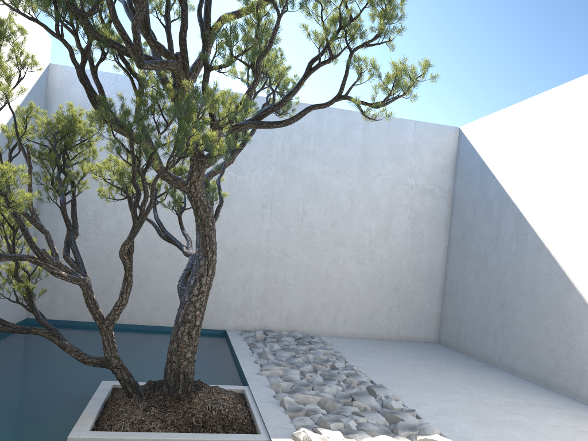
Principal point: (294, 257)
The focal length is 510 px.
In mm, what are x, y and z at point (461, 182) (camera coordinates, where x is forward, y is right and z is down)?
(6262, 2071, -925)

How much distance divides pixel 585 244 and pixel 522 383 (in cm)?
134

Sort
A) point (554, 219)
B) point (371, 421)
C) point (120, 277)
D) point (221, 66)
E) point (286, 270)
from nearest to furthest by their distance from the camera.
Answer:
point (221, 66)
point (371, 421)
point (554, 219)
point (120, 277)
point (286, 270)

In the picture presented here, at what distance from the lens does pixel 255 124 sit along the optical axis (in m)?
2.38

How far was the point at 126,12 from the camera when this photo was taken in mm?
2909

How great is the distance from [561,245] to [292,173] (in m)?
2.97

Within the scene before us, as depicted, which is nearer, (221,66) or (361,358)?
(221,66)

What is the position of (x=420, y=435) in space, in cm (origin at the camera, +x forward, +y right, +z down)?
(288, 72, 101)

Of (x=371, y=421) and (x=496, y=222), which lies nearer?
(x=371, y=421)

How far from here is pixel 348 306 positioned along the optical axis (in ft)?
20.4

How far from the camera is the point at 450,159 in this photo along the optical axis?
6.43 m

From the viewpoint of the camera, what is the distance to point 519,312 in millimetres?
4978

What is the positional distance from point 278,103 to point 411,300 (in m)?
4.51

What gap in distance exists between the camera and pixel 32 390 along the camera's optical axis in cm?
324

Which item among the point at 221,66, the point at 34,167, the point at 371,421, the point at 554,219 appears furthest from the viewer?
the point at 34,167

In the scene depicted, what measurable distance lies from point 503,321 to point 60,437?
4.26 meters

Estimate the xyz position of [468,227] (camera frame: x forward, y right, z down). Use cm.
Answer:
(603, 207, -36)

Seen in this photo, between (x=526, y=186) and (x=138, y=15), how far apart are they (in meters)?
4.26

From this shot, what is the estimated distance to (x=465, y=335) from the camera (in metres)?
5.88

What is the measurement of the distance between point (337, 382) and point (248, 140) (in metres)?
1.94

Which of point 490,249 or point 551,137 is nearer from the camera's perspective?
point 551,137

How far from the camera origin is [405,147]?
630cm

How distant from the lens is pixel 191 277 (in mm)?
2935
